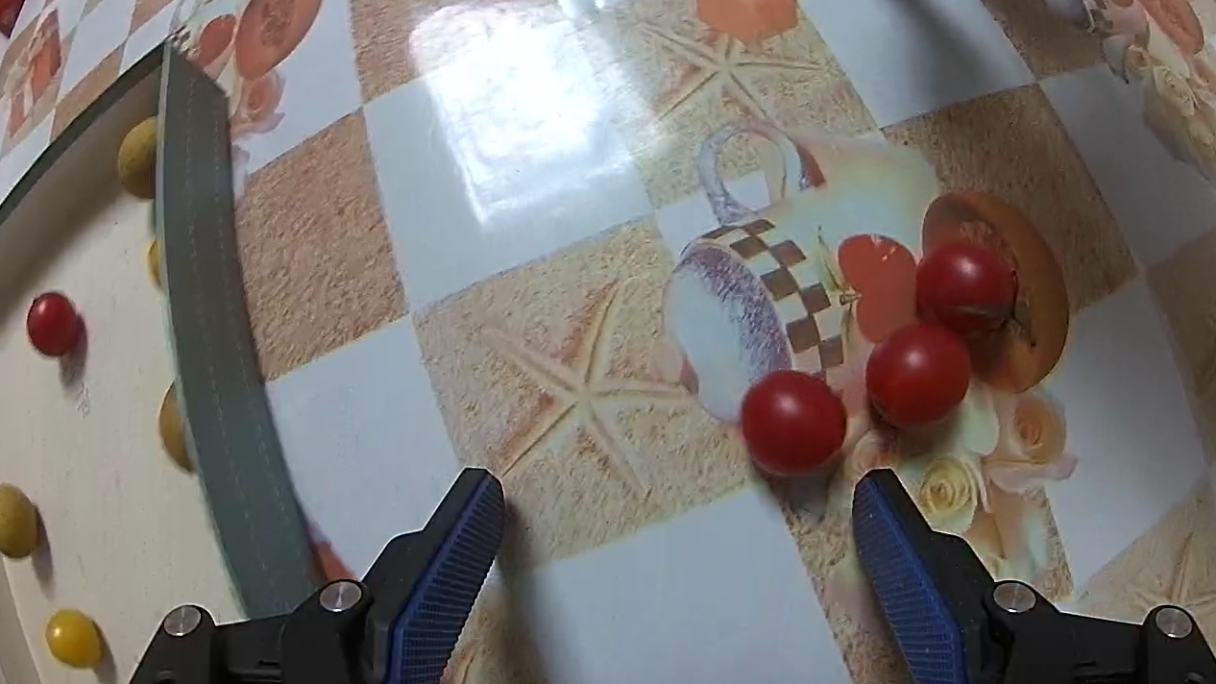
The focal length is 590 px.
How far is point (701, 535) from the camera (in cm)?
12.2
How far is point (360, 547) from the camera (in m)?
0.121
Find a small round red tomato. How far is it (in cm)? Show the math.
Pixel: (791, 412)
Endpoints: (777, 372), (810, 472)
Apparent size = √((810 - 777)² + (472 - 372)²) = 105 px
Real size ≈ 2.1 cm
Distance = focal length · real size / apparent size = 590 · 2.1 / 105 = 11.8 cm
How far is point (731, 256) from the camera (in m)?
0.135
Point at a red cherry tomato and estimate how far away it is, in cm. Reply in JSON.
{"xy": [967, 286], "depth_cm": 11.6}
